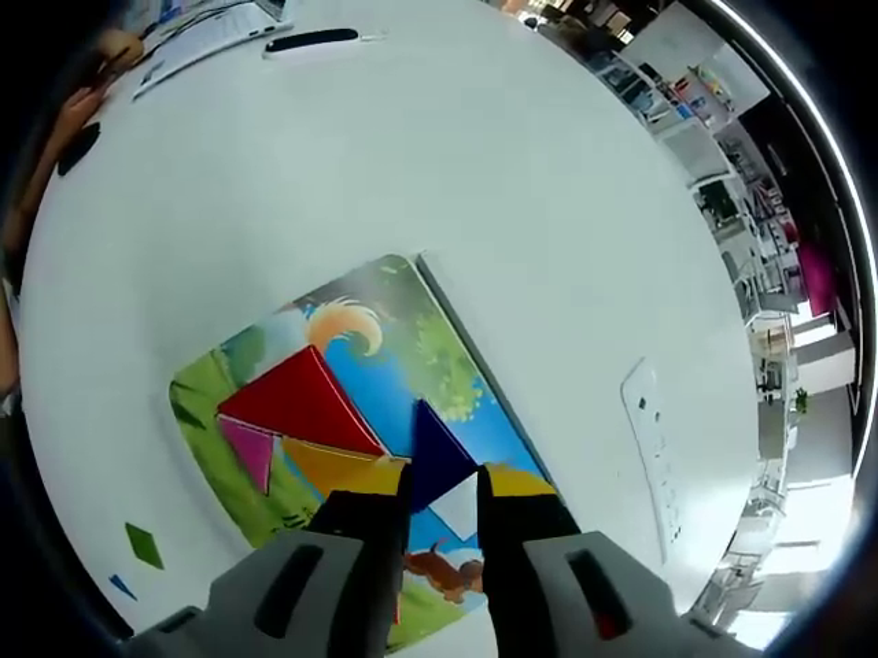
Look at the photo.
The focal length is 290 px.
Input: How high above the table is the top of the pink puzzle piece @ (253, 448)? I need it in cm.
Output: 2.2 centimeters
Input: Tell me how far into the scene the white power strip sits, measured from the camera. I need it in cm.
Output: 21.5 centimeters
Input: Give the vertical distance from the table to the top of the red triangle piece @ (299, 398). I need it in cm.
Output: 2.3 centimeters
